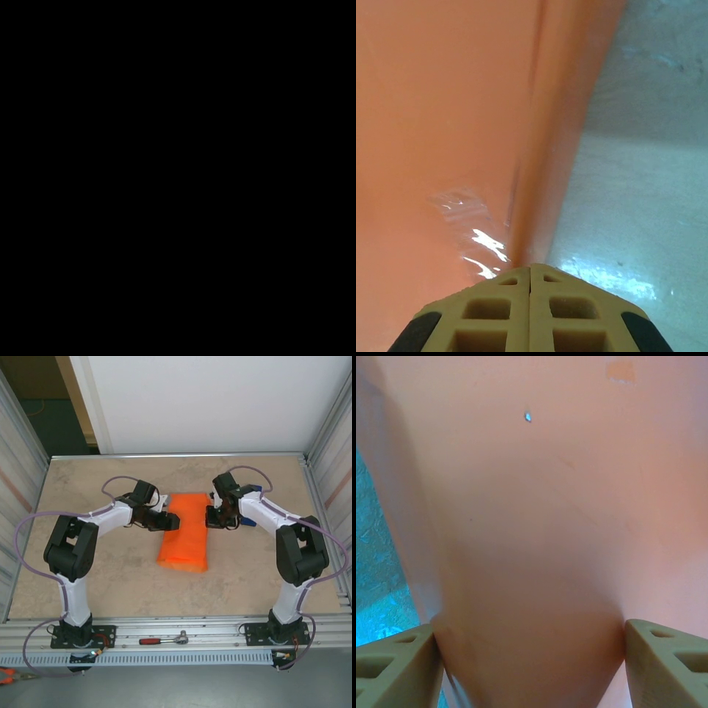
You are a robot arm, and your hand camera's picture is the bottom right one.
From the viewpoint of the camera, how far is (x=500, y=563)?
76 mm

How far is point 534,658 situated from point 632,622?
0.031m

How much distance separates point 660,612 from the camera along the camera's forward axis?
115 millimetres

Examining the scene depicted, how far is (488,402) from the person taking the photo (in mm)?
73

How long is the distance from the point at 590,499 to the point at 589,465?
0.011 metres

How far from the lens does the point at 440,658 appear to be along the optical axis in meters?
0.089

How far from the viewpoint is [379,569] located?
109 millimetres

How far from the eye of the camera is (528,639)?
0.265 ft

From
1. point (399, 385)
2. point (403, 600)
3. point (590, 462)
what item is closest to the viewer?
point (399, 385)

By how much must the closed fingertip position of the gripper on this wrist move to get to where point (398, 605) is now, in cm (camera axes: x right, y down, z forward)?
(-5.4, -0.4, 2.0)

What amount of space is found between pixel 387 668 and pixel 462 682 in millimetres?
23

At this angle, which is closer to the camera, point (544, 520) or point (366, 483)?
point (544, 520)

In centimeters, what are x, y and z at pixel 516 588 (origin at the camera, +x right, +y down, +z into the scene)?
(-0.4, 1.5, 7.9)

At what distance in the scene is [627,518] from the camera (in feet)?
0.332

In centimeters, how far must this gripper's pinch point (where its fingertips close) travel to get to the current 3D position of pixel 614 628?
2.8

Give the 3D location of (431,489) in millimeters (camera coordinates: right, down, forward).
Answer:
(-25, -10, 69)

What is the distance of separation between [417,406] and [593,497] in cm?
5.6

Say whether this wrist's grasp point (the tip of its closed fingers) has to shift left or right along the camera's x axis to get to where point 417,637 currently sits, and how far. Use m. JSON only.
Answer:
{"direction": "left", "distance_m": 0.032}

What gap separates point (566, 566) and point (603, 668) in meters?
0.038

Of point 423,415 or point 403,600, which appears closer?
point 423,415

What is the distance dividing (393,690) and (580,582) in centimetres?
5.6

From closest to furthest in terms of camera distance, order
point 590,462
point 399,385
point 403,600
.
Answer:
point 399,385
point 590,462
point 403,600

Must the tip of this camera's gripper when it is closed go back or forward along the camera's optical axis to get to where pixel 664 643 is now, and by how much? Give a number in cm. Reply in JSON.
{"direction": "back", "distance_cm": 2.0}

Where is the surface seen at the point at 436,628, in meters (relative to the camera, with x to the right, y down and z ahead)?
(-0.029, 0.029, 0.085)

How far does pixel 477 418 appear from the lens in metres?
0.072

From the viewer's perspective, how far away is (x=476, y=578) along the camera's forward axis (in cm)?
7.4

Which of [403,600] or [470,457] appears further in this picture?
[403,600]
